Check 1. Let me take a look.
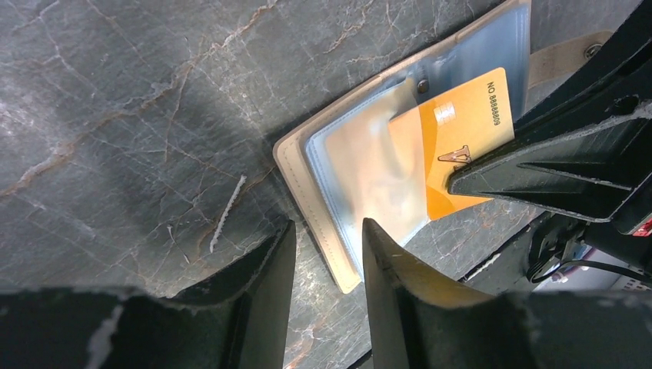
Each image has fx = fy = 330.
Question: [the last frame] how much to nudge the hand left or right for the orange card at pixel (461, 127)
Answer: right: 6.4 centimetres

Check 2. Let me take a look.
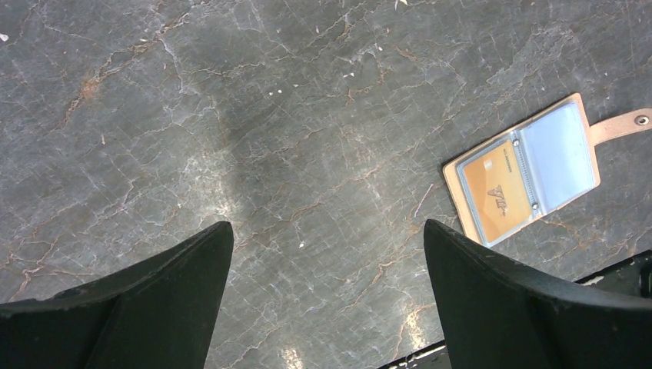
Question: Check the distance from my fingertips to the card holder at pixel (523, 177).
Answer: 25.5 centimetres

